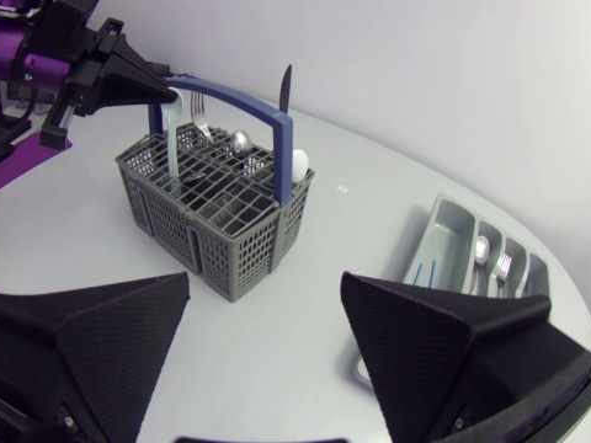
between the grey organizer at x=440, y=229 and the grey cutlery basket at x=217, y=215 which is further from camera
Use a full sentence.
From the camera's viewpoint, the farther of the grey organizer at x=440, y=229 and the grey cutlery basket at x=217, y=215 is the grey organizer.
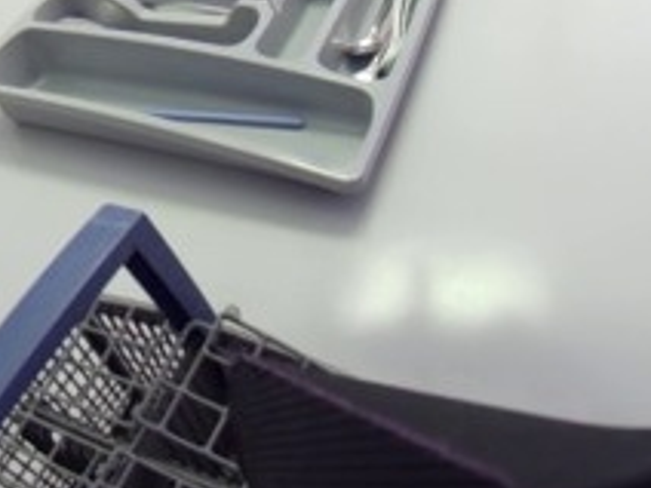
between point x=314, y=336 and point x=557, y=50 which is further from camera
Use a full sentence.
From the camera's viewpoint, the farther of point x=314, y=336 and point x=557, y=50 is point x=557, y=50.
